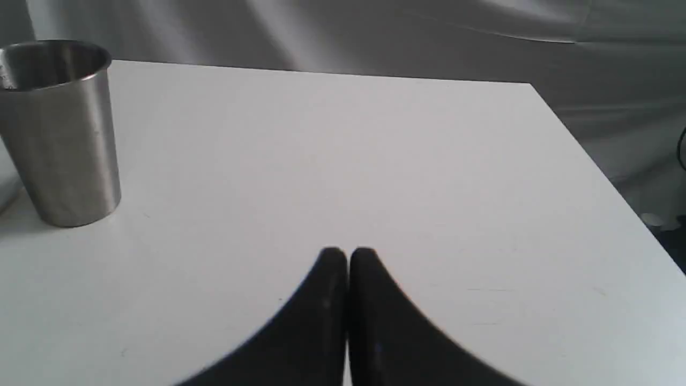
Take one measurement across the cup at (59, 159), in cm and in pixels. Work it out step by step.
Actual span ≈ 13.7 cm
Opposite edges: (51, 40), (65, 227)
Apparent span = sqrt((65 - 51)^2 + (227 - 40)^2) = 188 px
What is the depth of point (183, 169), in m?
0.45
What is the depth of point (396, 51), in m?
0.83
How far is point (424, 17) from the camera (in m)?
0.80
